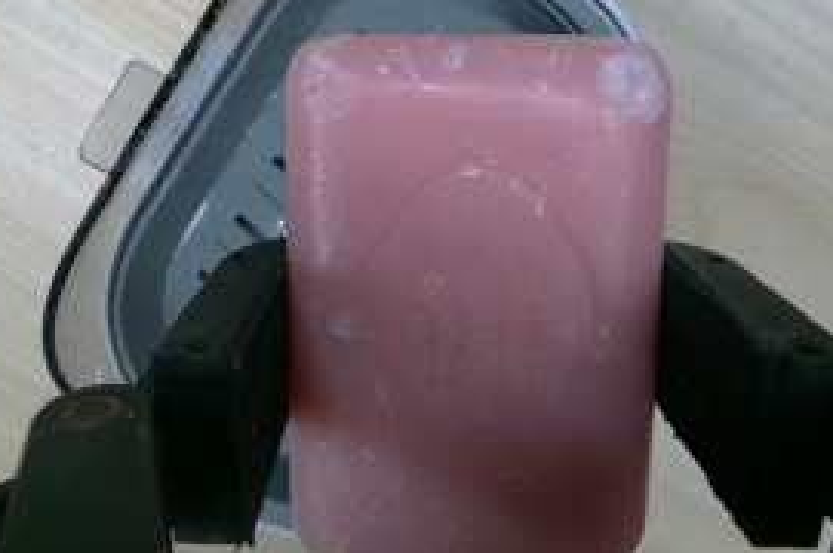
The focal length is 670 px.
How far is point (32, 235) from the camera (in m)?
0.185
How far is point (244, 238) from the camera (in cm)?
15.3
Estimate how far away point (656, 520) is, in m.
0.191
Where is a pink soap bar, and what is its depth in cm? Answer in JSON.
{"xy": [477, 145], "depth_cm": 8.5}
